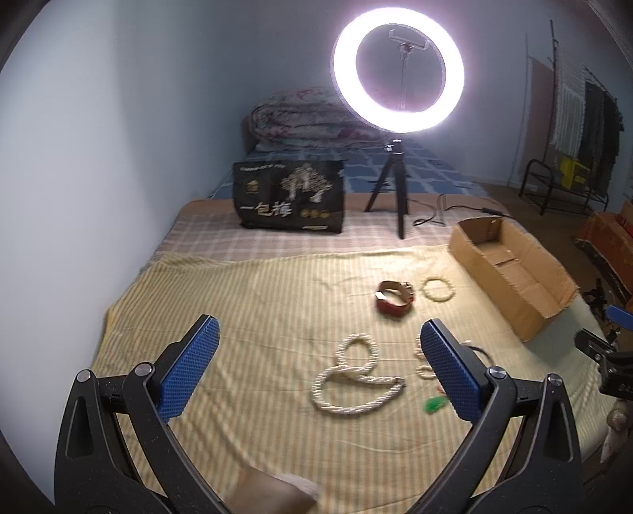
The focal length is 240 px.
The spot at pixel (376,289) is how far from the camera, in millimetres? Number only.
371

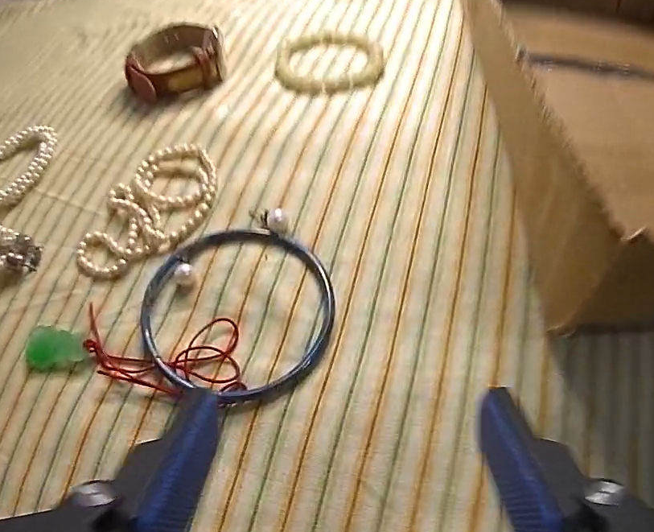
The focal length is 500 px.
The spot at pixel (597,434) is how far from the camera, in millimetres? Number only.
143

